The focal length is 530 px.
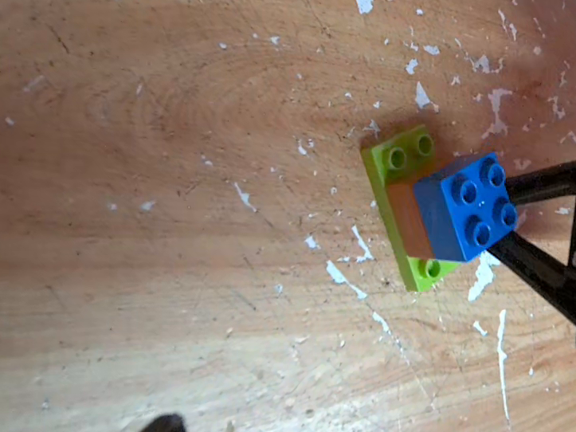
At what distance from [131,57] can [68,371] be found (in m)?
0.093

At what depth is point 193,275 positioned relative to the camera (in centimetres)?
20.7

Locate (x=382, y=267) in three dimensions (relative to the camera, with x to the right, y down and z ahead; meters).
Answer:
(0.042, 0.021, 0.237)

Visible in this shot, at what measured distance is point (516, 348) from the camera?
0.270 metres

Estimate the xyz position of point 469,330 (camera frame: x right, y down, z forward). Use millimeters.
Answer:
(88, 53, 256)

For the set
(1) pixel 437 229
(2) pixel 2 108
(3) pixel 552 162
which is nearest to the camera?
(2) pixel 2 108

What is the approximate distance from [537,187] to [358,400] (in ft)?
0.369

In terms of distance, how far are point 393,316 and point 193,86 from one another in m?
0.121

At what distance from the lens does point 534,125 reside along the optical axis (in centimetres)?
27.7

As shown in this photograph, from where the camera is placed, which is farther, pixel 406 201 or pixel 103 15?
pixel 406 201

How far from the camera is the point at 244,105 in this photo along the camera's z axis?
21.2 centimetres

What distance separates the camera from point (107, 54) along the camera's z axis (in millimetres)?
195

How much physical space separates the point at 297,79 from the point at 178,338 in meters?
0.098

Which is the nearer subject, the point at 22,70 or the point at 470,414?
the point at 22,70

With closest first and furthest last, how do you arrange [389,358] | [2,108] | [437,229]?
[2,108]
[437,229]
[389,358]

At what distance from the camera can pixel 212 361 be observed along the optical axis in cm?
21.0

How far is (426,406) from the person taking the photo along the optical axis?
24.6cm

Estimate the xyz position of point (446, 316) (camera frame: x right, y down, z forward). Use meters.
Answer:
(0.075, 0.045, 0.251)

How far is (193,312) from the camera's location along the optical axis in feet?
0.679

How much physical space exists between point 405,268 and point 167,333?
0.096 metres

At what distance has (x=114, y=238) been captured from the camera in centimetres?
19.7

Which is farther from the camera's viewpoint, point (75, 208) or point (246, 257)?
point (246, 257)

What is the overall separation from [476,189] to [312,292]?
7.6cm
